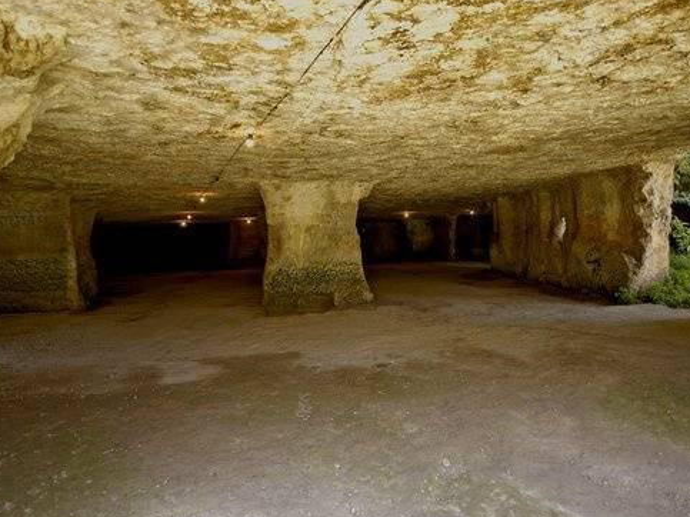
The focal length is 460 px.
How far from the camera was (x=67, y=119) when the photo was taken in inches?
182

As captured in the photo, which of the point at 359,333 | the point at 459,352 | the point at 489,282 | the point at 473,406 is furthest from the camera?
the point at 489,282

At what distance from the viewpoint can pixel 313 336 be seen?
7306mm

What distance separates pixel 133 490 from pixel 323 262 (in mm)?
6929

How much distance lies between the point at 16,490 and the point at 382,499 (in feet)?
7.97

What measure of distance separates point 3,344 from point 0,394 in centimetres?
281

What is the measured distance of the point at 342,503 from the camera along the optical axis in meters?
2.91

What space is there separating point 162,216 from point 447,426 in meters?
13.6

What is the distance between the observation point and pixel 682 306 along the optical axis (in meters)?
8.61

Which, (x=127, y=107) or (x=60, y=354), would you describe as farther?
(x=60, y=354)

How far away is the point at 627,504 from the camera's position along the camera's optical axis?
2.84 m

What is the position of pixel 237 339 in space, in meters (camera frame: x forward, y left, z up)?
(7.39, 1.72, -1.29)

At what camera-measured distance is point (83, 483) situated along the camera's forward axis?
3.15m

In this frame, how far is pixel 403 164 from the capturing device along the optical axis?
26.0 ft

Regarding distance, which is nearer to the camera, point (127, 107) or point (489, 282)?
point (127, 107)

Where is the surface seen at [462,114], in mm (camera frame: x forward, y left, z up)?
(5082, -1292, 1593)

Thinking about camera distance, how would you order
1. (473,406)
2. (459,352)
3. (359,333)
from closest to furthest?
1. (473,406)
2. (459,352)
3. (359,333)

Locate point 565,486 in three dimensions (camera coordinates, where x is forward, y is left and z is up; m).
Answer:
(3.04, -1.41, -1.45)

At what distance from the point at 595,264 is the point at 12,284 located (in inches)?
503

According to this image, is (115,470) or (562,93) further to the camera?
(562,93)

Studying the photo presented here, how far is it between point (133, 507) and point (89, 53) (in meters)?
3.06

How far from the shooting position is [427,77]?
155 inches

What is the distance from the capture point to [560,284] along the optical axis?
1166 cm
